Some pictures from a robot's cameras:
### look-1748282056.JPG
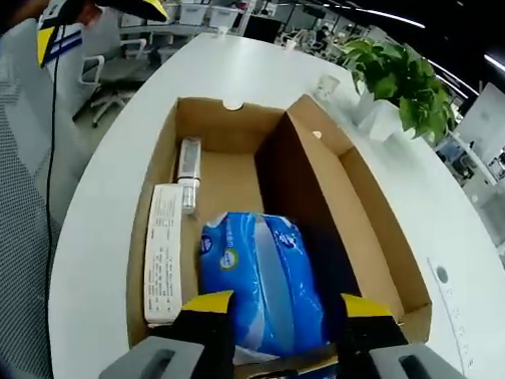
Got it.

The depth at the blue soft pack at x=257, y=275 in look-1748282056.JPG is 15 cm.
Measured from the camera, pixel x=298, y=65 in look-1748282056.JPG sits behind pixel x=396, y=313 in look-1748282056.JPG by 74 cm.
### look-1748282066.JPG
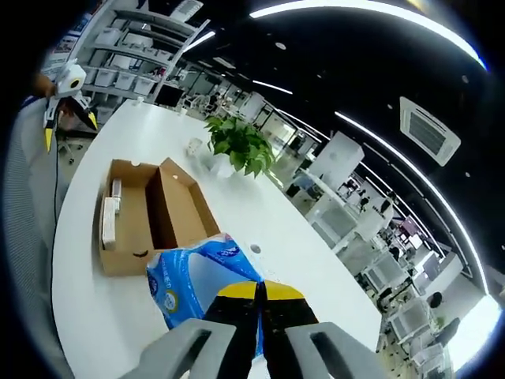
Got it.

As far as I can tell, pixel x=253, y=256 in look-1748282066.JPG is 51 cm from the camera.
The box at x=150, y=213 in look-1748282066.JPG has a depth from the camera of 38 cm.
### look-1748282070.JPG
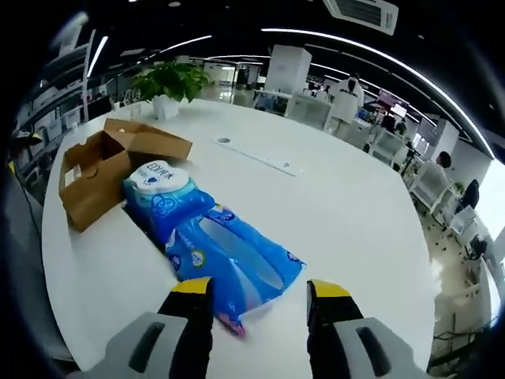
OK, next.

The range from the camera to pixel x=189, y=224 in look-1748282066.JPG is 38 cm.
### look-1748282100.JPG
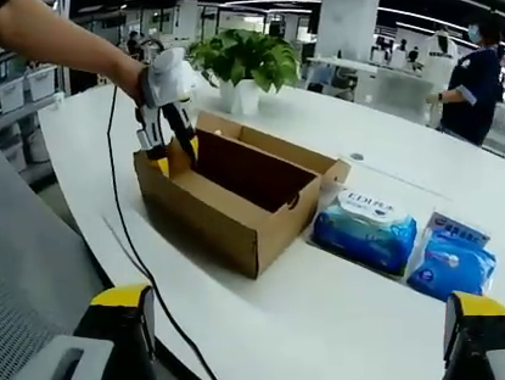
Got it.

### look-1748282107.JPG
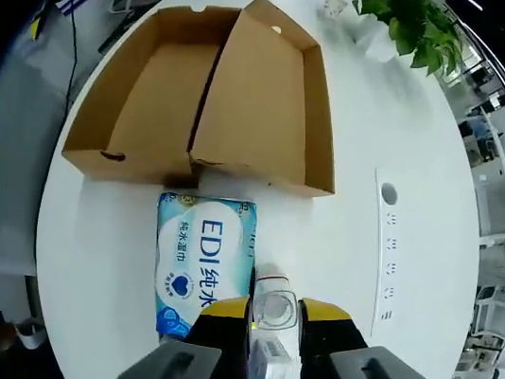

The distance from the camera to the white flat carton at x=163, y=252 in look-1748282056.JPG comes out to 14 cm.
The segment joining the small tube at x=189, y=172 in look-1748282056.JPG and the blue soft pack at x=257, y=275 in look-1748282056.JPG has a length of 15 cm.
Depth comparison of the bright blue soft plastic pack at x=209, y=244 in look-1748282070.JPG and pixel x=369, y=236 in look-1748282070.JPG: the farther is pixel x=369, y=236 in look-1748282070.JPG.
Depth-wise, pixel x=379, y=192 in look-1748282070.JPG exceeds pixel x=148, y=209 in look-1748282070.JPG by 25 cm.
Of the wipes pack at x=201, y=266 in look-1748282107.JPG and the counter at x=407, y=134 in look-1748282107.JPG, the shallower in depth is the wipes pack.
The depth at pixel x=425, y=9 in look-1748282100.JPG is 373 cm.
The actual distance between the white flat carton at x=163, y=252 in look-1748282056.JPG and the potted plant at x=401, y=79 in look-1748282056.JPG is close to 57 cm.
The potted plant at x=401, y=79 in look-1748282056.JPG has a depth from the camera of 37 cm.
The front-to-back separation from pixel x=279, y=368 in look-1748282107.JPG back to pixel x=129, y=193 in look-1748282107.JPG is 8 cm.
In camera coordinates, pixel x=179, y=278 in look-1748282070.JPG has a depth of 17 cm.
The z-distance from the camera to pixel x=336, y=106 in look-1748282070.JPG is 200 cm.
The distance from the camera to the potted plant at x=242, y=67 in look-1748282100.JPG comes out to 70 cm.
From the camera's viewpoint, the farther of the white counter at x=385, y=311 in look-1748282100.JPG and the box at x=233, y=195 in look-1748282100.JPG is the box.
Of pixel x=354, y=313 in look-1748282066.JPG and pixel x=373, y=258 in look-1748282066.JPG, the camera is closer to pixel x=354, y=313 in look-1748282066.JPG.
